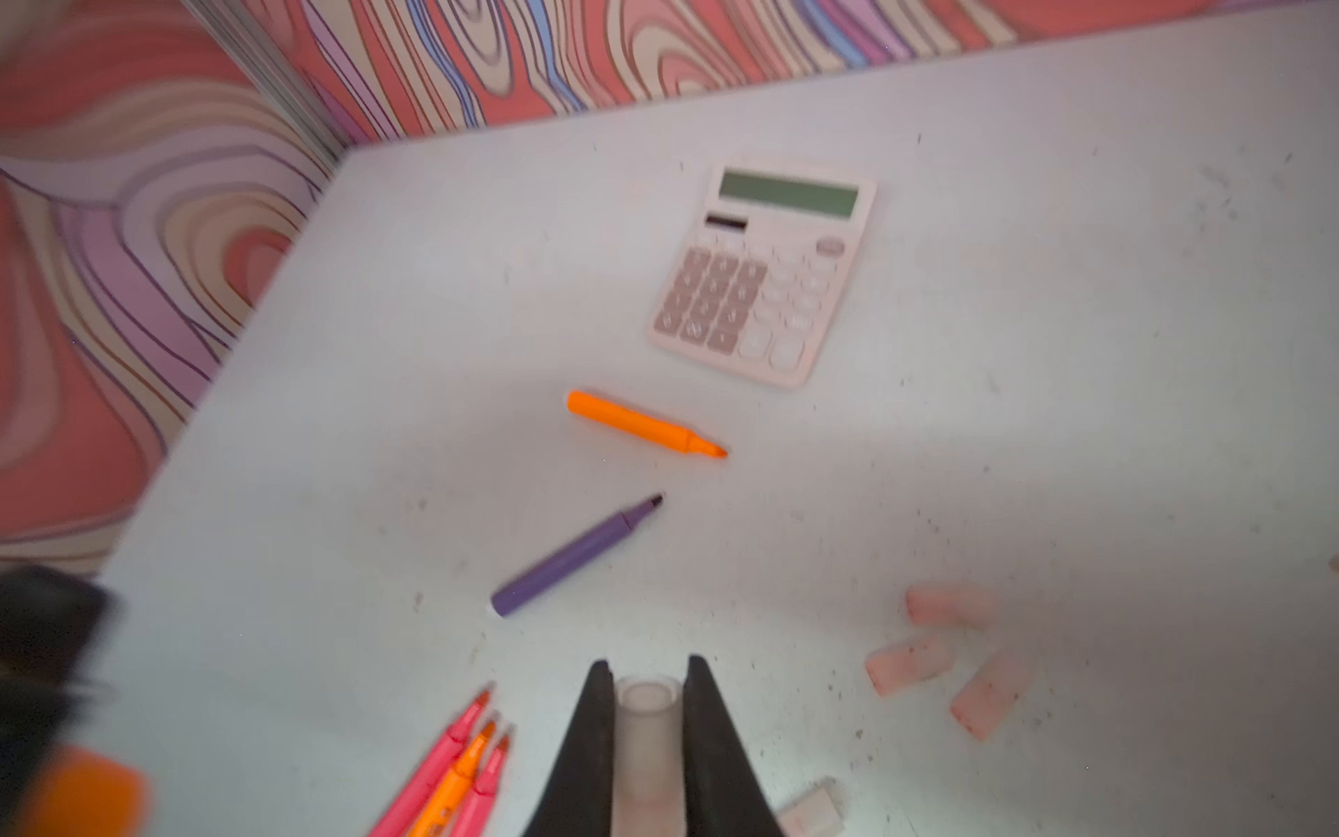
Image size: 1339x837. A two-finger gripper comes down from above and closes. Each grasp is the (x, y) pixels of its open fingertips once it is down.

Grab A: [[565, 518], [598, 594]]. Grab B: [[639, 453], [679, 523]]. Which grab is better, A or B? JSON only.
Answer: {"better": "A", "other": "slips"}

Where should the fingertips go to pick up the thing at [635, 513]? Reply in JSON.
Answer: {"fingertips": [[571, 527], [595, 581]]}

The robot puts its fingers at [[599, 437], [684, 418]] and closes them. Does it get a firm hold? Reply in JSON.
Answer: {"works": false, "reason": "slips"}

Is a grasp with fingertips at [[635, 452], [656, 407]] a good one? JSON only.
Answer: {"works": true}

